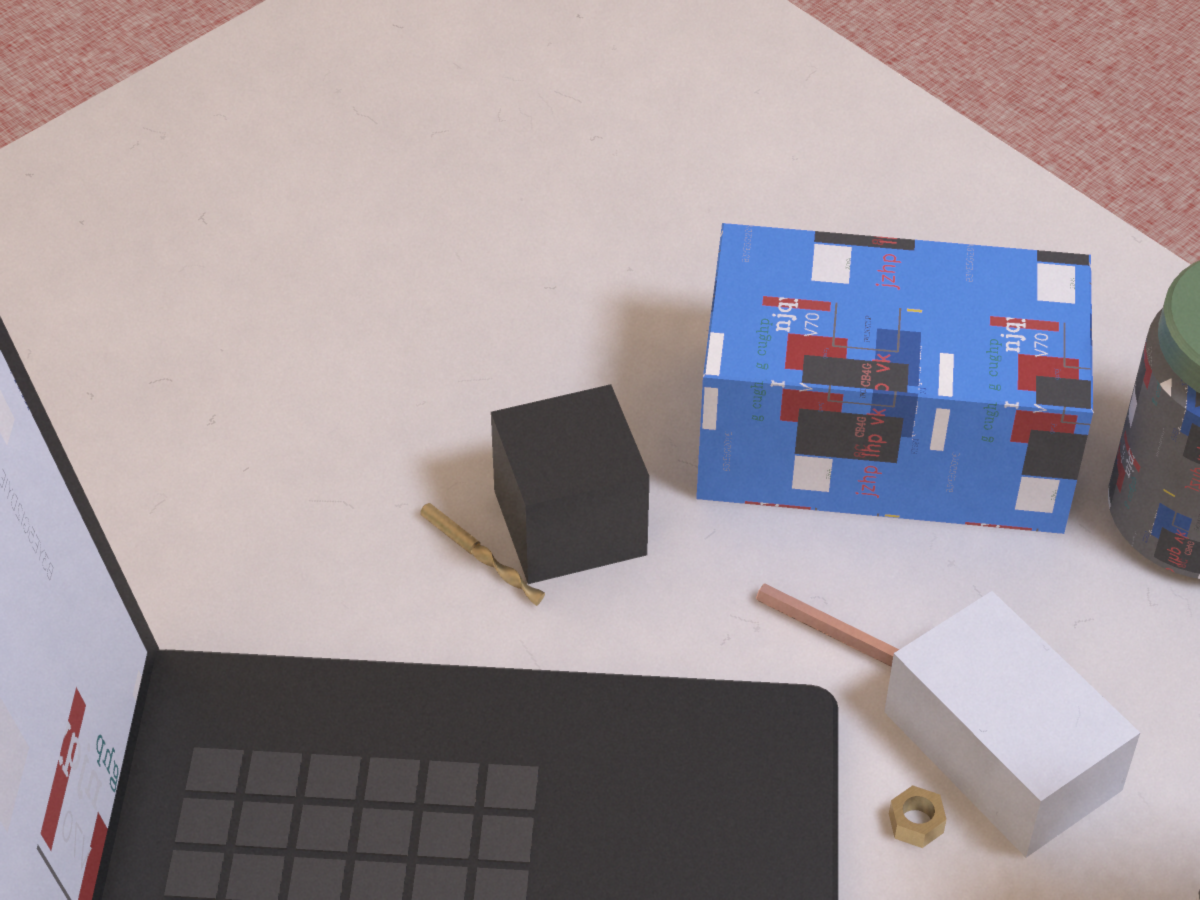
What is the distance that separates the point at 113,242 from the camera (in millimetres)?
954

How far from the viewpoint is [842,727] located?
0.81 meters

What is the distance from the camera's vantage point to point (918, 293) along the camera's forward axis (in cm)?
84.6

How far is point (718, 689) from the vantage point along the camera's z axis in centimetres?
80.5

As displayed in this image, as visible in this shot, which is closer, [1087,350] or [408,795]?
[408,795]

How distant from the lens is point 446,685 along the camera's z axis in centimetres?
80.5

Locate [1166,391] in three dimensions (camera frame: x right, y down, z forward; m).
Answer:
(0.183, -0.019, 0.794)

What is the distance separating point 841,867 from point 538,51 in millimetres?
403

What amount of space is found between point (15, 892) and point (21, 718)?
4.9 cm

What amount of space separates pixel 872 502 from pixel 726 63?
0.805ft

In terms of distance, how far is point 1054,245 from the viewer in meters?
0.95

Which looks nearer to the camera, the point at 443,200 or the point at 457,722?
the point at 457,722

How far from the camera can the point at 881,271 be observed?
2.796 ft

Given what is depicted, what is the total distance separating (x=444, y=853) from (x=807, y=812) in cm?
11.5

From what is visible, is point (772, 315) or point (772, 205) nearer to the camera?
point (772, 315)

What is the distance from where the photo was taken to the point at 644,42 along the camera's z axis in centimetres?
103.1

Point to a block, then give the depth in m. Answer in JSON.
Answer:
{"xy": [1010, 722], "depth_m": 0.771}

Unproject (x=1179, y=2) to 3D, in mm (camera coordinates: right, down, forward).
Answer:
(475, -367, 2012)
